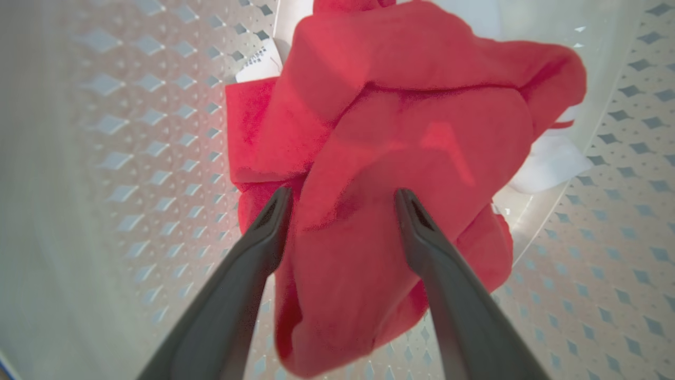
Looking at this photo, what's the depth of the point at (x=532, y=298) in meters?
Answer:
roughly 0.165 meters
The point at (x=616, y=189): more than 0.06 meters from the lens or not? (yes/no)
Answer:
yes
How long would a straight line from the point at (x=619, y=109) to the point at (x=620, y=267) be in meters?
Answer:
roughly 0.086 meters
